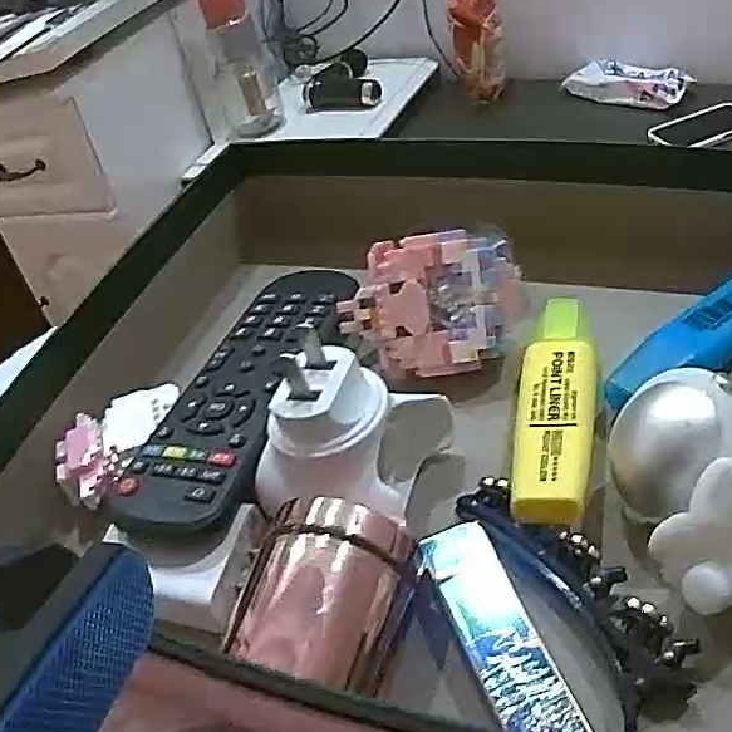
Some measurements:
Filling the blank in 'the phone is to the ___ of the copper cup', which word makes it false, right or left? Left.
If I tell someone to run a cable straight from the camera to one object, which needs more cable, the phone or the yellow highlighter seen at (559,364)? The phone.
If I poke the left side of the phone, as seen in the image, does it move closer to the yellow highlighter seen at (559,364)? No.
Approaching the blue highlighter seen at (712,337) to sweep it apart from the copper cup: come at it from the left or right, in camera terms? Left.
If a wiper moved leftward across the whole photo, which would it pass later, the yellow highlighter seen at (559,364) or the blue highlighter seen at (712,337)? The yellow highlighter.
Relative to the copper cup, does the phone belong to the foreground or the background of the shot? The background.
